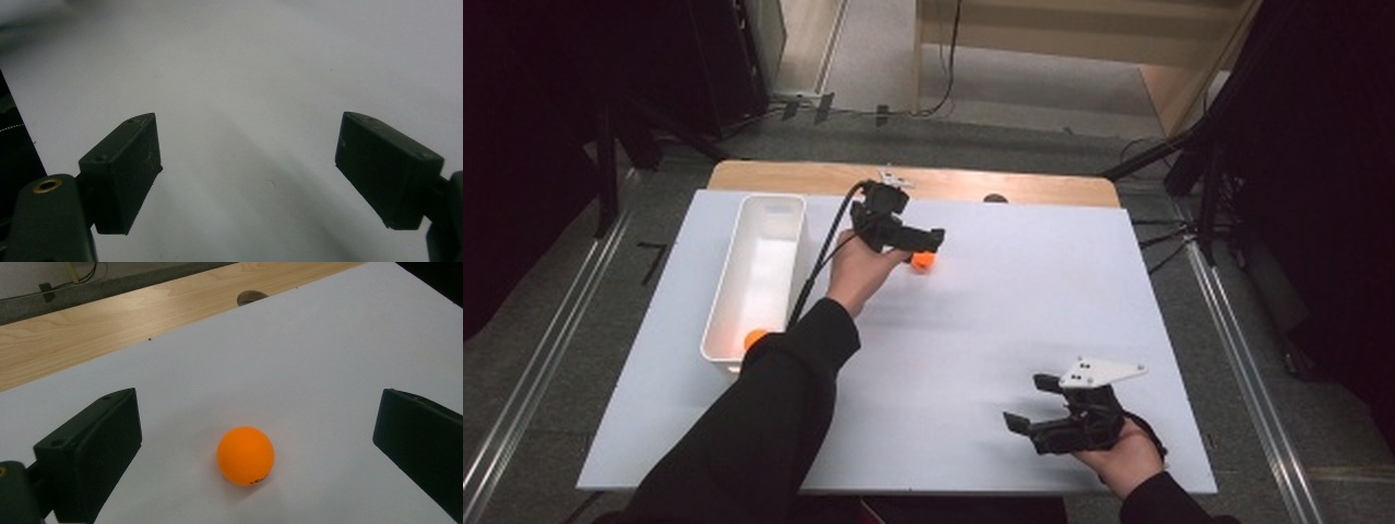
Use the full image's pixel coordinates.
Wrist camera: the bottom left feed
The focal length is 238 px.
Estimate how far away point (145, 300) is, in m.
0.292
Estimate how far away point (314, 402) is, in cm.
22.0
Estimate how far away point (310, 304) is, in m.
0.292
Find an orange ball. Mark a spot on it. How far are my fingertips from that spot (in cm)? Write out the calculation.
Where the fingertips would meet: pixel (252, 397), depth ≈ 11.2 cm
Orange ball: pixel (246, 455), depth ≈ 15.2 cm
Ahead = object depth − fingertip depth = 15.2 − 11.2 = 4.0 cm
Right of the fingertips ≈ 0.0 cm
Down from the fingertips ≈ 3.8 cm
Distance = √(ahead² + right² + down²) = √(4.0² + 0.0² + 3.8²) = 5.5 cm
